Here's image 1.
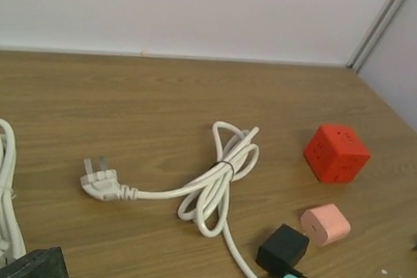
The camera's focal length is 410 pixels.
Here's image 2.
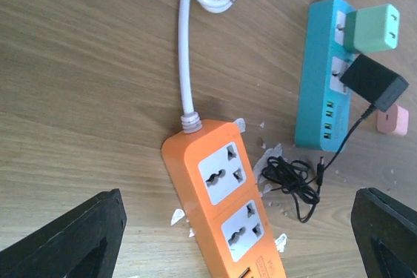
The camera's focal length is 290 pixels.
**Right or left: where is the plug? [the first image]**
Left

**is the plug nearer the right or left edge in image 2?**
Right

